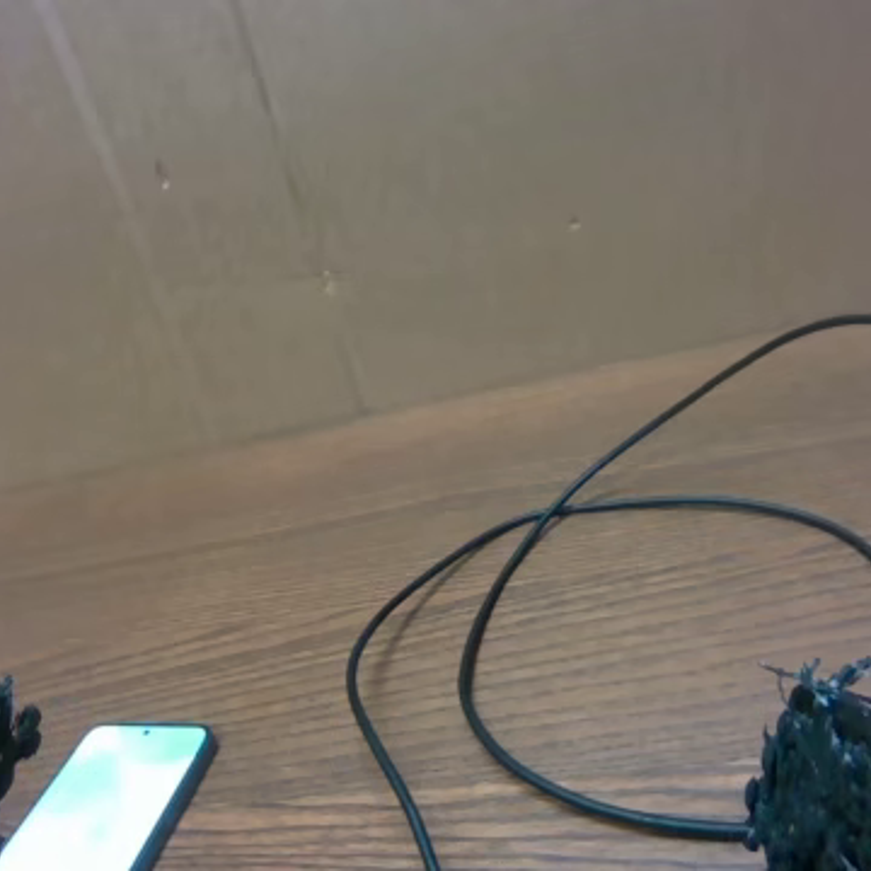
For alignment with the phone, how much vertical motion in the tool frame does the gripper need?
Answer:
Down by 22.0 cm
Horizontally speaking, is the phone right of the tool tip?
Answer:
No
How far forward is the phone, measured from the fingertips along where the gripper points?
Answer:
16.0 cm
